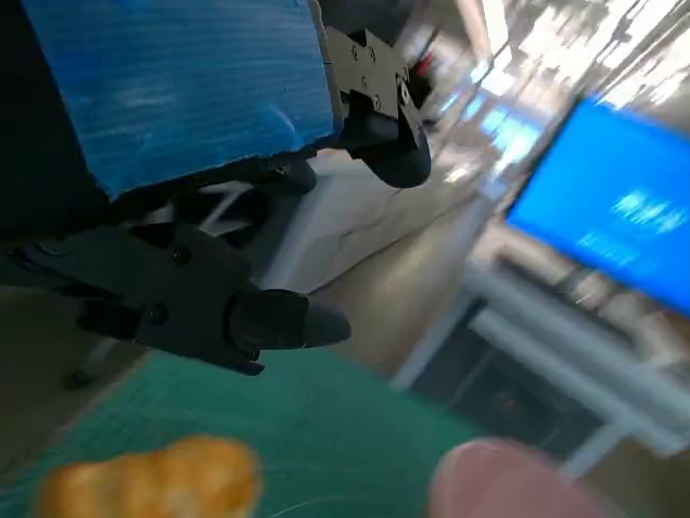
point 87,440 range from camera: 26.1 centimetres
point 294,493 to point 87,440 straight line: 14.4 centimetres
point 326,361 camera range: 46.6 centimetres
